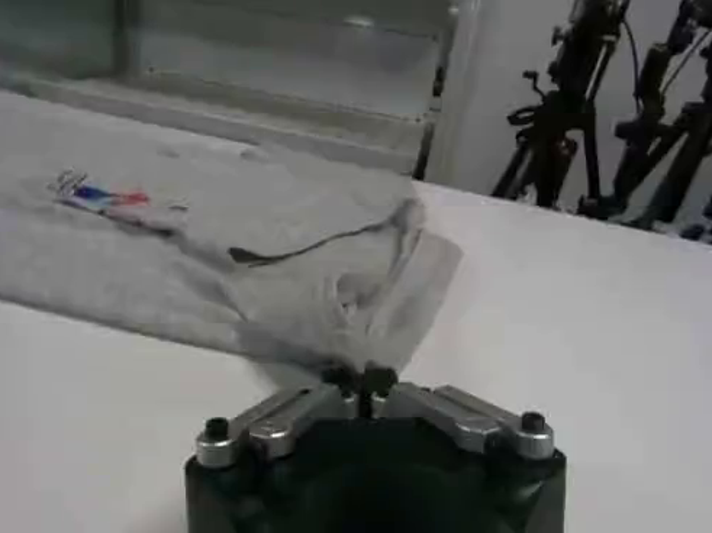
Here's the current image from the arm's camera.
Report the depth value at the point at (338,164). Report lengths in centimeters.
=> 54.2 cm.
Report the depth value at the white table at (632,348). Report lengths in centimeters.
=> 30.0 cm.
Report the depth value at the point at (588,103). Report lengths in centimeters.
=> 83.4 cm.
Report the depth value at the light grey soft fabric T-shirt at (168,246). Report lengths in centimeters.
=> 32.5 cm.
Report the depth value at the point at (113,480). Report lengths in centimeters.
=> 16.3 cm.
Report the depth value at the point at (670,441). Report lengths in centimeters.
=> 22.9 cm.
